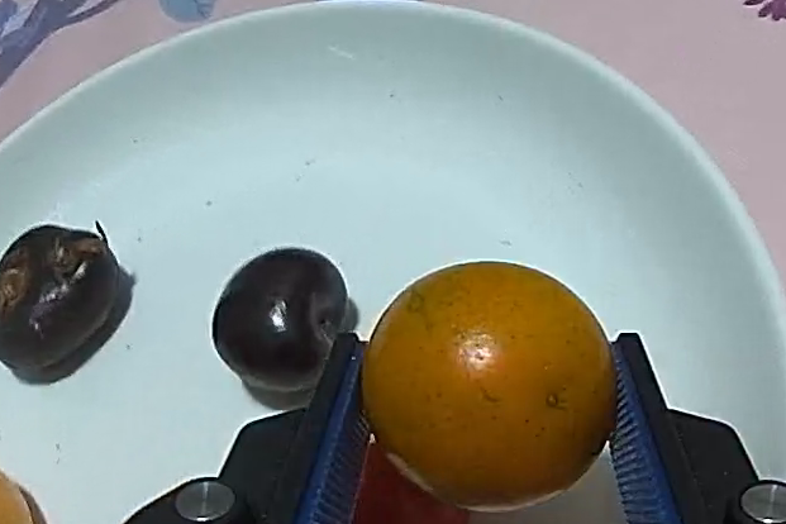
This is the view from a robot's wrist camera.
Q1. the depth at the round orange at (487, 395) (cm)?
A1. I'd estimate 10.1 centimeters.

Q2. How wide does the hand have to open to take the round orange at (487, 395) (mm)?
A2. The round orange at (487, 395): about 36 millimeters.

